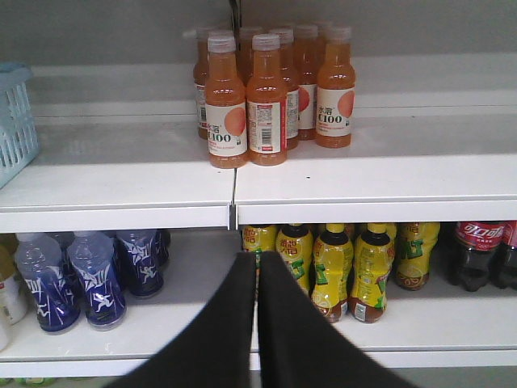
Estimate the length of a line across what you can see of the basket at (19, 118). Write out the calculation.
Physical size ~ 17.2 cm
Edge pixels: (19, 63), (19, 171)
Apparent size = 171 - 63 = 108 px
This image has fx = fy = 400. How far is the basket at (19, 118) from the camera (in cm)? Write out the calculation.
Distance from the camera = focal length * physical size / apparent size = 400 * 17.2 / 108 = 63.7 cm
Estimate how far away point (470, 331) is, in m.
0.71
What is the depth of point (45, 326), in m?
0.72
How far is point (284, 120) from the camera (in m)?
0.63
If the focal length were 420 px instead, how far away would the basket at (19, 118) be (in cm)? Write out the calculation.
Distance from the camera = focal length * physical size / apparent size = 420 * 17.2 / 108 = 66.9 cm
